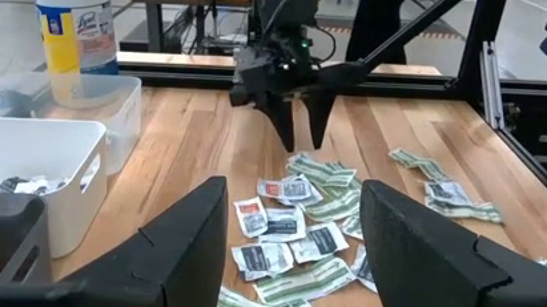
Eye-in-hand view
Q: Want to know: the green-and-white strip seen at <304, 285> or the small white packet seen at <285, 219>, nearer the gripper tips?
[A] the small white packet
[B] the green-and-white strip
A: B
